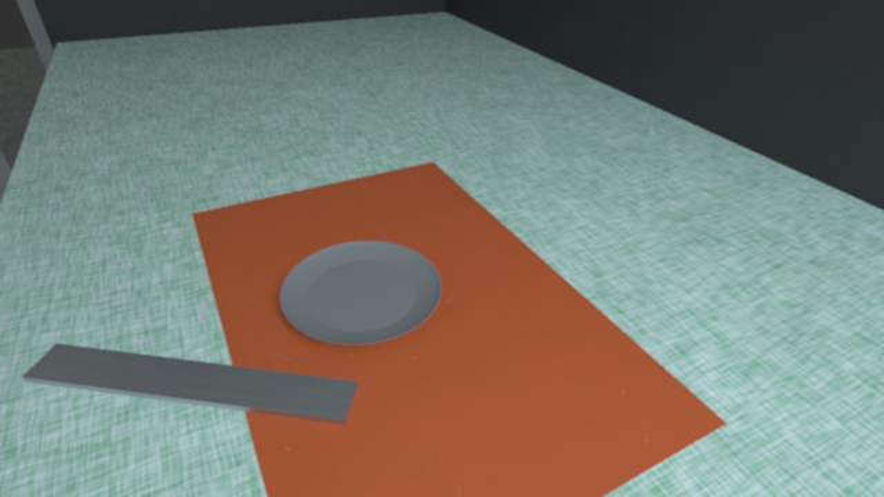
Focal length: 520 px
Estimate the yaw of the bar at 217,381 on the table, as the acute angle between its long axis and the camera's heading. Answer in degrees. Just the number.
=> 83
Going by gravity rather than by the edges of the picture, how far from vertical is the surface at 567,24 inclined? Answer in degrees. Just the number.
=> 0
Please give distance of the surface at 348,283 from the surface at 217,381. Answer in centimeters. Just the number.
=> 14.4
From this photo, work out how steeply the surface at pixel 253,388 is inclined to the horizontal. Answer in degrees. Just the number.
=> 0
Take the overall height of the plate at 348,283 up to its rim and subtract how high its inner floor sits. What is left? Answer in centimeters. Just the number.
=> 0.8
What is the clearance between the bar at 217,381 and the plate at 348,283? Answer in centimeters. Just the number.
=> 3.0
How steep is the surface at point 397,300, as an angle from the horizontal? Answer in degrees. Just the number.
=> 0
